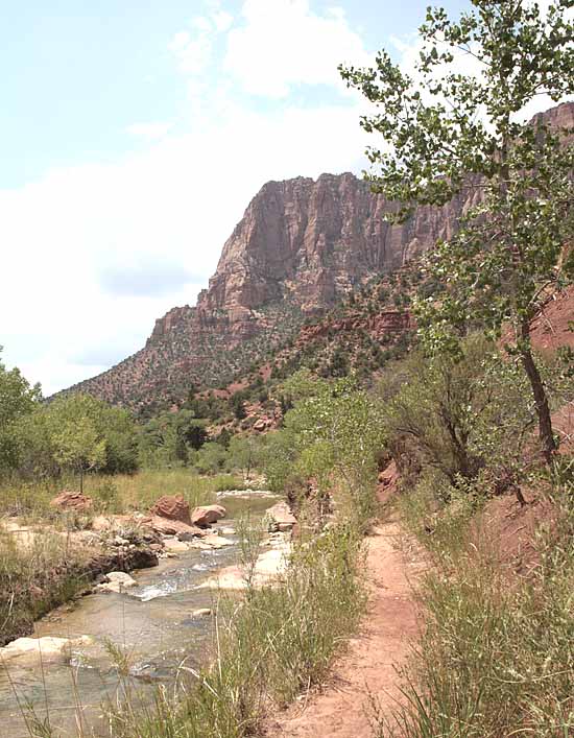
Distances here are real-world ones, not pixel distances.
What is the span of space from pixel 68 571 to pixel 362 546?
558cm

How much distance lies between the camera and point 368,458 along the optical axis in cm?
1384

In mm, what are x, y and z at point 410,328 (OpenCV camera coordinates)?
(13766, -4531, 62562)

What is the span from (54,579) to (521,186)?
9.75 metres

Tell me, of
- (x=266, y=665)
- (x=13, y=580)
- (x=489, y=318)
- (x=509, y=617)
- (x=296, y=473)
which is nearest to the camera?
(x=509, y=617)

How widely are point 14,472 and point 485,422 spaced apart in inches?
806

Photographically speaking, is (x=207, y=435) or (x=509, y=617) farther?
(x=207, y=435)

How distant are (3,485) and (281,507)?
12615 millimetres

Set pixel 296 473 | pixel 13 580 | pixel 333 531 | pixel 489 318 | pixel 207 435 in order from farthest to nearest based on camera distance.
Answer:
pixel 207 435 → pixel 296 473 → pixel 13 580 → pixel 333 531 → pixel 489 318

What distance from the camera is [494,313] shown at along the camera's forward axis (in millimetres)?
5168

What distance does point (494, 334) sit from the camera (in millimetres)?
4949

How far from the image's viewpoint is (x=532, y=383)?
562 centimetres

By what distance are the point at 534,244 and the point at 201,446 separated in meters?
56.2

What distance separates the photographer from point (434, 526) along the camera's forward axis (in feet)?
24.1

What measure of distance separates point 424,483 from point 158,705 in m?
9.46

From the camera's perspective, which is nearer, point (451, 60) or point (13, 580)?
point (451, 60)

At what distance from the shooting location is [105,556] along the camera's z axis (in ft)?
41.5

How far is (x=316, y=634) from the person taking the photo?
15.2ft

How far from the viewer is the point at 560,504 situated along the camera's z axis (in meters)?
3.22

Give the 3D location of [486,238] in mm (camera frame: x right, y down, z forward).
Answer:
(1899, -1239, 5340)

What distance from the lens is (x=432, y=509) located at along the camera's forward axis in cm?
1081

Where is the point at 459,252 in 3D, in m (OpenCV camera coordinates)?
(1.60, -1.08, 5.21)

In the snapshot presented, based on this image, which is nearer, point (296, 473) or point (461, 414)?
point (461, 414)
